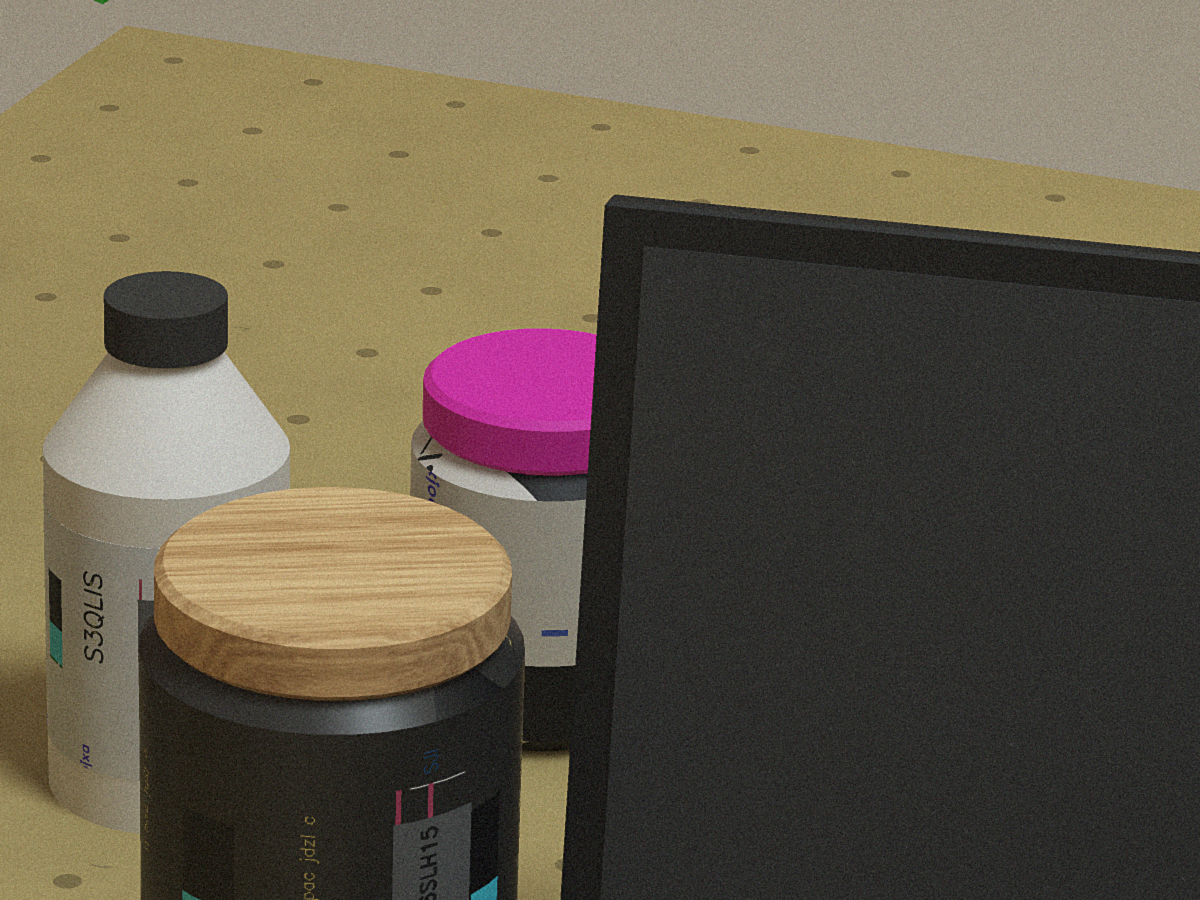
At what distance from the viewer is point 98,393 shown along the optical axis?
1.083m

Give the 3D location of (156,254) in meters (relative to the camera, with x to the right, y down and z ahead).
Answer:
(-0.145, -0.064, 1.457)

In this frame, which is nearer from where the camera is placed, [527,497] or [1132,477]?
[1132,477]

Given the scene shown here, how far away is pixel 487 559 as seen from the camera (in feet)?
3.096

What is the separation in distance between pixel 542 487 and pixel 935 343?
0.205 m

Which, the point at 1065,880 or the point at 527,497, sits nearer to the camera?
the point at 1065,880

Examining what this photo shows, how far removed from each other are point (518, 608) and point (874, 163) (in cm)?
46.0

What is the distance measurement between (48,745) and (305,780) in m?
0.225

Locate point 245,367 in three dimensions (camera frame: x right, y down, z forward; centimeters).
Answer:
(-10.9, -2.5, 137.6)

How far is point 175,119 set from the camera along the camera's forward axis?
1571 millimetres

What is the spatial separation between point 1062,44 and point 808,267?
2.770m

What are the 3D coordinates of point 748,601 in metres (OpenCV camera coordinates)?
(0.032, 0.033, 0.960)

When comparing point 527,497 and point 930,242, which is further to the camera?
point 527,497

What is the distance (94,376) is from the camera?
42.86 inches

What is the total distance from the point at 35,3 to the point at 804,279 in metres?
2.801

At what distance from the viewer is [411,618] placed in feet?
3.009

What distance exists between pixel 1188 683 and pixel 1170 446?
0.171 ft

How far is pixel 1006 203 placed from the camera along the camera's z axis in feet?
5.006

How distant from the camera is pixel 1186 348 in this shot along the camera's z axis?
0.929 m

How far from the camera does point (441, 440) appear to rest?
113.2cm

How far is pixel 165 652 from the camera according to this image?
93.4 centimetres
